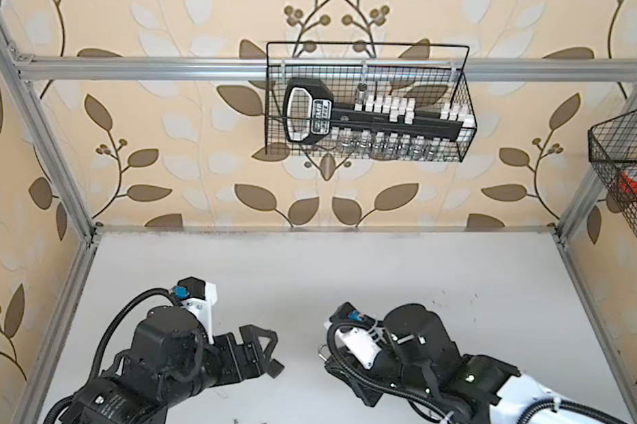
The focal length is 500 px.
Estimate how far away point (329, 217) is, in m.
1.247
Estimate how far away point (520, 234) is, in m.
1.213
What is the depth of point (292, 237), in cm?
122.8
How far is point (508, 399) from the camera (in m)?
0.551
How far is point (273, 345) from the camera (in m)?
0.700
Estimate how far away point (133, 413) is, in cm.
50.1
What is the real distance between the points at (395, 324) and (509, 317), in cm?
54.6
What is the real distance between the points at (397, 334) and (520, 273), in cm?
66.8
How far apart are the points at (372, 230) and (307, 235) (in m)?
0.162
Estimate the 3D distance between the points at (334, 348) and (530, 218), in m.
0.874
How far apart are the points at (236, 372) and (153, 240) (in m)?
0.692
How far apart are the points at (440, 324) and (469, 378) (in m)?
0.071
